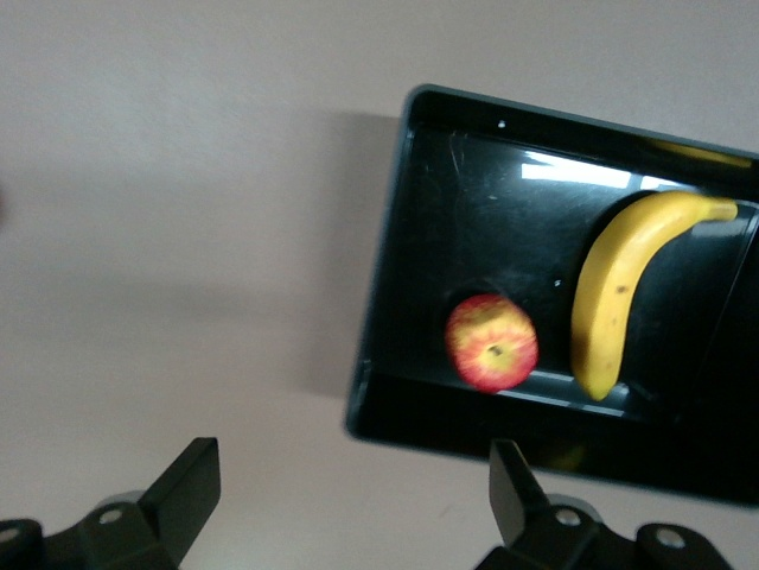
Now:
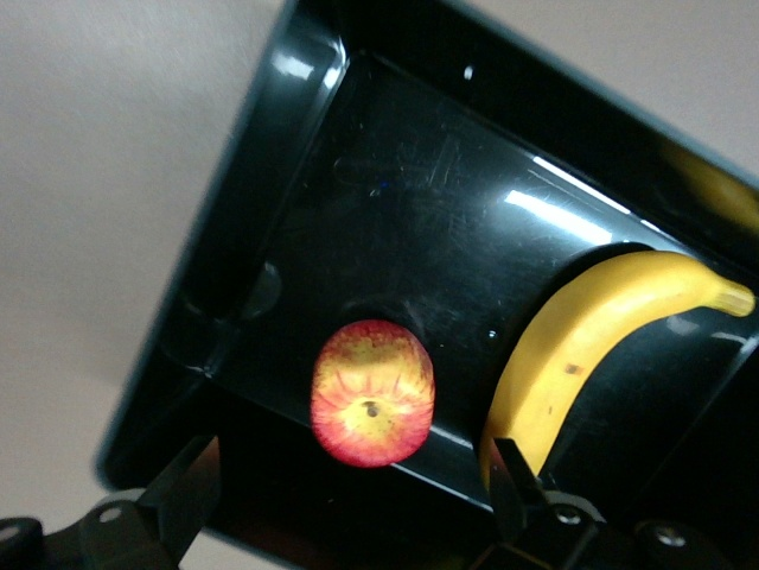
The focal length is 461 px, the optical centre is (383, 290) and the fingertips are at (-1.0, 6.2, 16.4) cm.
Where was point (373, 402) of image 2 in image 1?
[495, 346]
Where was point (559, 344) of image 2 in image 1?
[606, 276]
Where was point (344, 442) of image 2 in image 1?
[484, 377]
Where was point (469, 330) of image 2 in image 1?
[541, 285]
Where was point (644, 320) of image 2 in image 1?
[662, 242]
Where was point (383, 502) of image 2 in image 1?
[516, 417]
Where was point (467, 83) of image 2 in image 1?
[502, 128]
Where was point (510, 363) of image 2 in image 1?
[576, 299]
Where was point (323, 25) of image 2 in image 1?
[408, 122]
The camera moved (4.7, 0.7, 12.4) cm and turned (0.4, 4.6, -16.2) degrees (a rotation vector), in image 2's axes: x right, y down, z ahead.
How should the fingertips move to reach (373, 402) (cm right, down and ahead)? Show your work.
In image 1: (495, 346)
Lens distortion: small
Without the rotation = (495, 346) rotated by (-0.4, -4.6, 16.2) degrees = (437, 372)
Parallax in x = 437 - 373 = 64 px
Pixels from centre = 437 - 383 = 54 px
Depth = (focal length * move right - pixels from centre * move ahead) / parallax = (461 * 4.7 - 54 * 12.4) / 64 = (2166.7 - 669.6) / 64 = 1497.1 / 64 = 23.4 cm
Right of the camera = (x - centre x) * depth / focal length = (373 - 383) * 23.4 / 461 = -0.5 cm
Down from the camera = (y - centre y) * depth / focal length = (402 - 290) * 23.4 / 461 = 5.7 cm
Offset = (right, down, depth) - fingertips = (-0.5, 5.7, 23.4) - (-1.0, 6.2, 16.4) = (0.5, -0.5, 7.0) cm
Would closing now pinch that exact spot? no
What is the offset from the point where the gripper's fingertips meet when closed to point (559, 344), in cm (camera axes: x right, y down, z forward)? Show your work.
In image 1: (606, 276)
Lens distortion: small
Without the rotation = (606, 276) rotated by (-0.4, -4.6, 16.2) degrees = (557, 335)
Parallax in y = 335 - 344 = -9 px, too small to triangulate
Depth by eye ~ 24.9 cm
Right of the camera = (x - centre x) * depth / focal length = (559 - 383) * 24.9 / 461 = 9.5 cm
Down from the camera = (y - centre y) * depth / focal length = (344 - 290) * 24.9 / 461 = 2.9 cm
Offset = (right, down, depth) - fingertips = (9.5, 2.9, 24.9) - (-1.0, 6.2, 16.4) = (10.5, -3.3, 8.5) cm
Would closing now pinch that exact spot? no
